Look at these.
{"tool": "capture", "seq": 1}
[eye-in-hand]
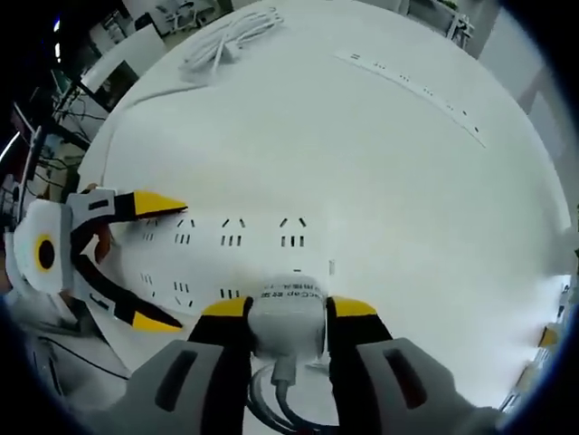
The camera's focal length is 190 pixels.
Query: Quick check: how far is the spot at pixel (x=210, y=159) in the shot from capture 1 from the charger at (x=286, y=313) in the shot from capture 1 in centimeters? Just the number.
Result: 17.4
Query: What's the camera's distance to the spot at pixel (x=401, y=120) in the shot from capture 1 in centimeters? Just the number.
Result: 18.0
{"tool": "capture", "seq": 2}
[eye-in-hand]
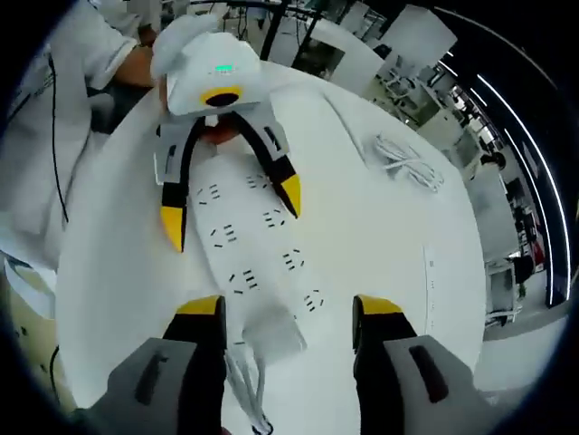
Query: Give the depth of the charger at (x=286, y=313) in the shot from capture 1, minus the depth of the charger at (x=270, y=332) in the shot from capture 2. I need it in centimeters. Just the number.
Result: -6.3
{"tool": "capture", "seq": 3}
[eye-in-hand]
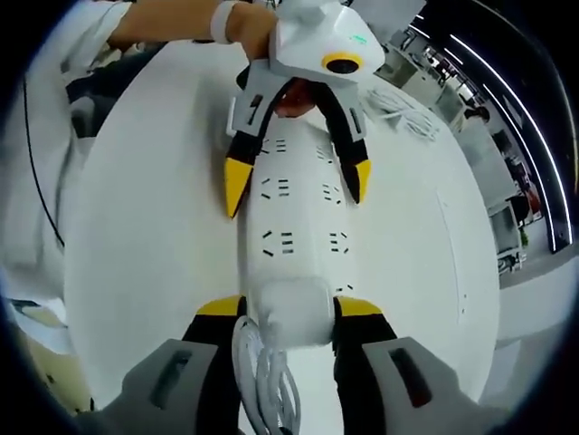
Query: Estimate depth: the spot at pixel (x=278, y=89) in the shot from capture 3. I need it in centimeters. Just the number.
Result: 12.9
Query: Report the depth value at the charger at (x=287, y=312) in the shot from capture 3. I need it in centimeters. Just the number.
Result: 8.1
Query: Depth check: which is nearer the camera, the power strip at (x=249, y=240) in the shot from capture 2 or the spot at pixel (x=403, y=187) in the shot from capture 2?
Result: power strip at (x=249, y=240) in the shot from capture 2
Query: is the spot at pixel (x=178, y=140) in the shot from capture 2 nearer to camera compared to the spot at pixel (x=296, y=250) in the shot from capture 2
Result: yep
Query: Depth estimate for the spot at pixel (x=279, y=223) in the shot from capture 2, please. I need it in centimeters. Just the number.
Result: 19.1
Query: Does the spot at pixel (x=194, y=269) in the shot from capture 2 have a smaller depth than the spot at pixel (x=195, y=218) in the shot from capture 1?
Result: nope
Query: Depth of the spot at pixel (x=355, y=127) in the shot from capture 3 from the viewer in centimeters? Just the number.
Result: 17.2
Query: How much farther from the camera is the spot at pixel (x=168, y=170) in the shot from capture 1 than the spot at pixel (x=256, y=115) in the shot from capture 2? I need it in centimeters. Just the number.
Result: 3.0
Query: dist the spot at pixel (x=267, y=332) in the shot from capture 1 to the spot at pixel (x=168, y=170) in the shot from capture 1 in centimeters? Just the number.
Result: 20.9
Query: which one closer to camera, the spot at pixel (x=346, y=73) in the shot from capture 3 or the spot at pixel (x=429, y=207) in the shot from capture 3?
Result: spot at pixel (x=346, y=73) in the shot from capture 3
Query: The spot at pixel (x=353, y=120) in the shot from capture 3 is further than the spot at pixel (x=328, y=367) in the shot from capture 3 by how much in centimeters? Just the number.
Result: 3.2
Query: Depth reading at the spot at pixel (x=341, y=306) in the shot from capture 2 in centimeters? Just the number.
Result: 20.9
